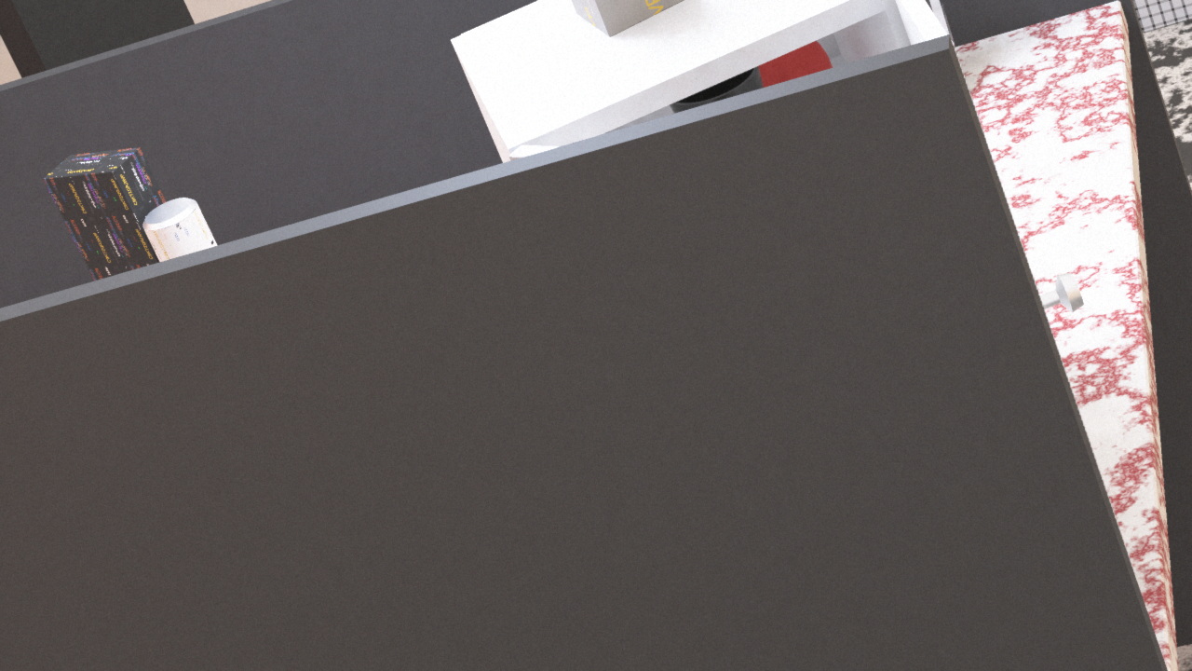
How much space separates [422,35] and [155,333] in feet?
4.104

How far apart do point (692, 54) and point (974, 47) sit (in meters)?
0.974

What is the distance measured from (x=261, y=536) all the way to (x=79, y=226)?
3.054 ft

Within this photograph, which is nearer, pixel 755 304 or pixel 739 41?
pixel 755 304

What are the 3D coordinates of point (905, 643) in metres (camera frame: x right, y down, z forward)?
(0.195, 0.194, 1.890)

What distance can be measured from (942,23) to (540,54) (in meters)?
0.789

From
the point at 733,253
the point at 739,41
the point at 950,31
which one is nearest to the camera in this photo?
the point at 733,253

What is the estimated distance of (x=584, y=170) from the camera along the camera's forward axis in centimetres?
175.0

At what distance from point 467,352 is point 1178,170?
138.6 cm

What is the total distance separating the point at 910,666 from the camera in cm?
189.8

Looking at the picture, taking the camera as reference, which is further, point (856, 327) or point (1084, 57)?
point (1084, 57)

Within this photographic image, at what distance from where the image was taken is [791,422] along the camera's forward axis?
181.9 centimetres

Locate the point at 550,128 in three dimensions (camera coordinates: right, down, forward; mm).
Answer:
(-31, -140, 2030)

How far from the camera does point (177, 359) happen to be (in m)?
1.849

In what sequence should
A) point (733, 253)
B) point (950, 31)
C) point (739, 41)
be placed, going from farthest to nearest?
point (950, 31) > point (739, 41) > point (733, 253)

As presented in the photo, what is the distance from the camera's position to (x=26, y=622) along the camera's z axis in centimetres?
196.5

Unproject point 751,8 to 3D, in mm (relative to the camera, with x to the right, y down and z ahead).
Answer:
(108, -226, 2084)

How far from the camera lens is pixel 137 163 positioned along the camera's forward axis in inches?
107.56

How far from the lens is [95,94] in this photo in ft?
10.271

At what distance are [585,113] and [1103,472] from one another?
498mm

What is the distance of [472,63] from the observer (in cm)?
218.8

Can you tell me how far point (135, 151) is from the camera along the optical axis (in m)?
2.731

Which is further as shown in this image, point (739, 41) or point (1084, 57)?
point (1084, 57)
